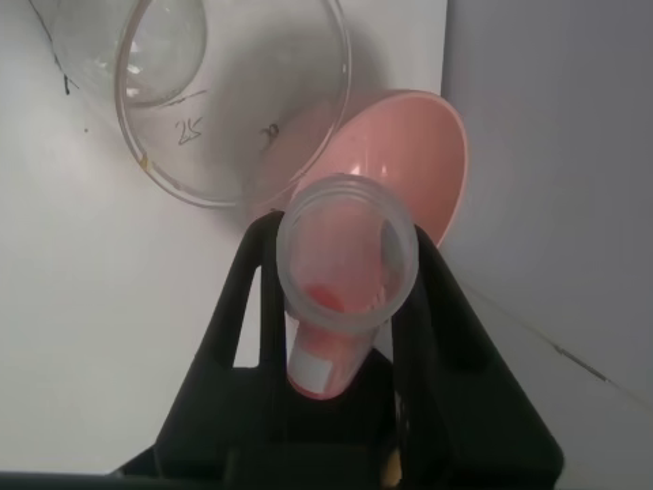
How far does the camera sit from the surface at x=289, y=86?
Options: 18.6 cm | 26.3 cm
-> 26.3 cm
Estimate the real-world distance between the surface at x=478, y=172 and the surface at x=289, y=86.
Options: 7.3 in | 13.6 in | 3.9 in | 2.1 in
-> 7.3 in
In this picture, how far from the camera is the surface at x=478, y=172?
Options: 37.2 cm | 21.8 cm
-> 37.2 cm
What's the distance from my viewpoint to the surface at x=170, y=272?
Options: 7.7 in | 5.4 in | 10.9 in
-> 10.9 in
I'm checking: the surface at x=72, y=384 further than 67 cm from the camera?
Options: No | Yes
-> No
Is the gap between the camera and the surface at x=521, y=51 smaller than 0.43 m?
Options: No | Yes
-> Yes
